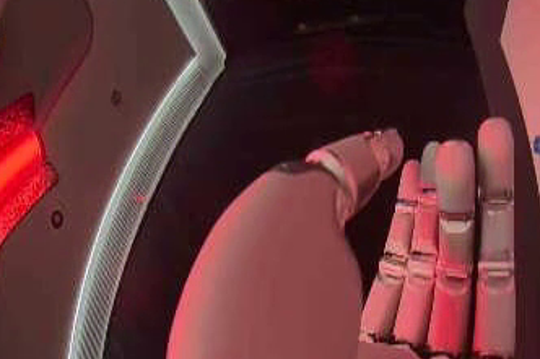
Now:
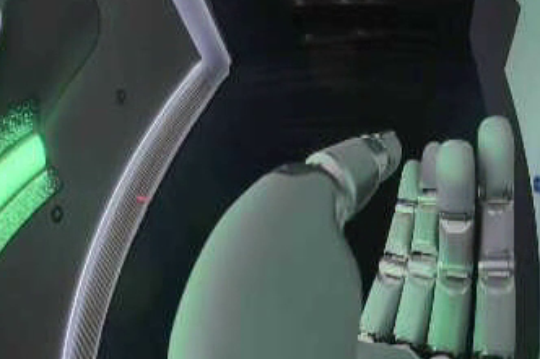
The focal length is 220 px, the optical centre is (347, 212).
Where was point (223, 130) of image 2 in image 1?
[220, 124]
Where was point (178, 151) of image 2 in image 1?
[176, 149]
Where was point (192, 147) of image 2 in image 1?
[190, 143]
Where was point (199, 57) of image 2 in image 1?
[193, 53]
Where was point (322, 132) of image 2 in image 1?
[319, 119]
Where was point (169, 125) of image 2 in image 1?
[166, 123]
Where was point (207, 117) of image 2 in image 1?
[204, 113]
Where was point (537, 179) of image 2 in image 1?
[537, 140]
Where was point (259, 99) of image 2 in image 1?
[255, 91]
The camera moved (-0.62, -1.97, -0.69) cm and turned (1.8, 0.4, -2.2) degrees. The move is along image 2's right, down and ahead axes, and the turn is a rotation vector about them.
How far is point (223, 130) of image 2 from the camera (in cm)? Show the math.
Same point in image 1: (220, 124)
Lens distortion: too large to triangulate
Estimated depth ≈ 109.1 cm
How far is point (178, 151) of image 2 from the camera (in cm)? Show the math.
Same point in image 1: (176, 149)
Lens distortion: too large to triangulate
Estimated depth ≈ 111.9 cm
